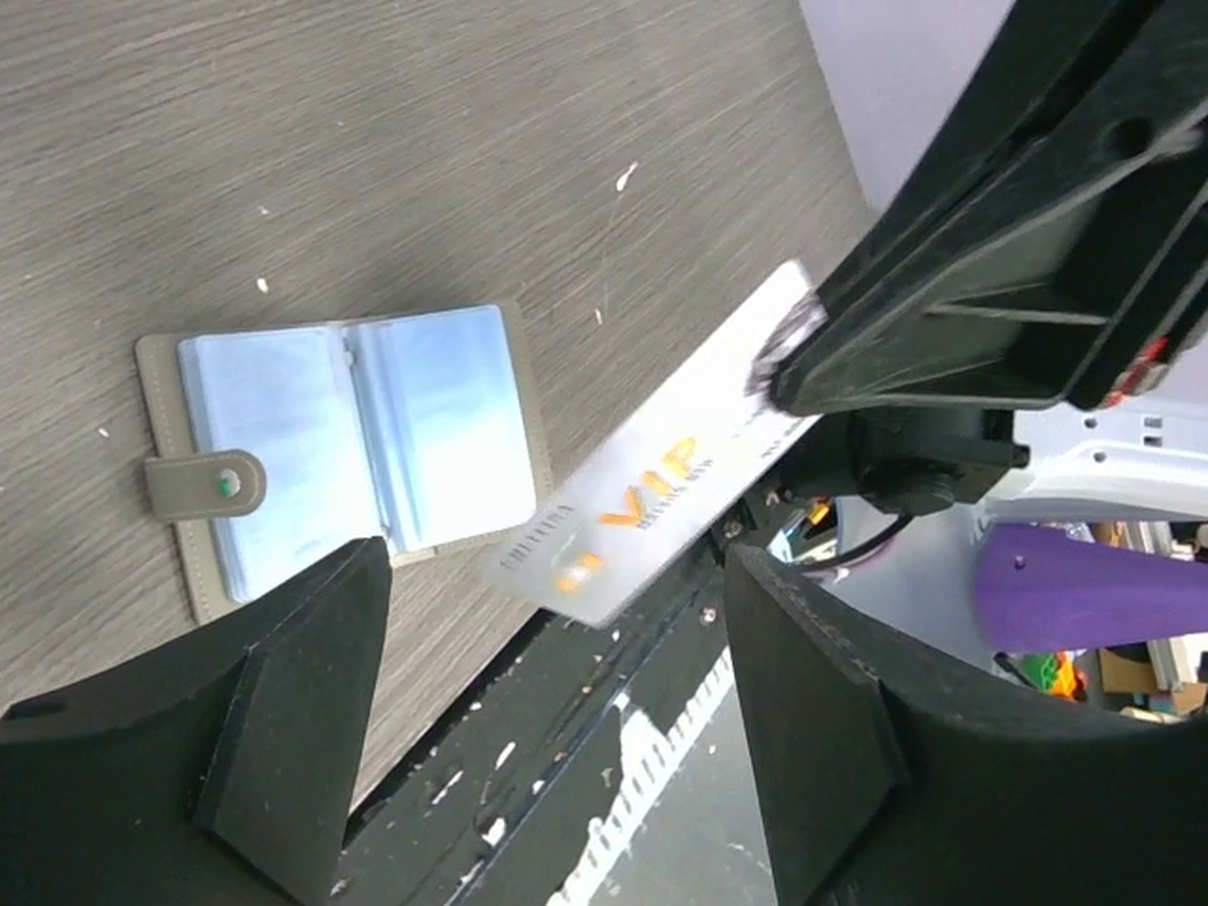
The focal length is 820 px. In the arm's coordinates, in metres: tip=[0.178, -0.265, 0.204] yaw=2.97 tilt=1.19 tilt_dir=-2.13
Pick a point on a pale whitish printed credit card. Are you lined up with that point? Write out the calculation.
Pale whitish printed credit card: pixel (704, 435)
Where the gripper would land, going straight down: (188, 571)
Gap right in the image ≈ 0.035 m
Gap up in the image ≈ 0.025 m
Image right, in the arm's axes = (cos(yaw), sin(yaw)) = (cos(2.97), sin(2.97)) = (-0.985, 0.171)
Image up, in the arm's axes = (-sin(yaw), cos(yaw)) = (-0.171, -0.985)
Move = gap right * image right + gap up * image up = 0.035 * (-0.985, 0.171) + 0.025 * (-0.171, -0.985) = (-0.039, -0.019) m
Goal = tip + move = (0.178, -0.265) + (-0.039, -0.019) = (0.139, -0.284) m
Distance to move = sqrt((-0.039)^2 + (-0.019)^2) = 0.043 m
Lined up (within 0.02 m)? 0.043 >= 0.02, so no
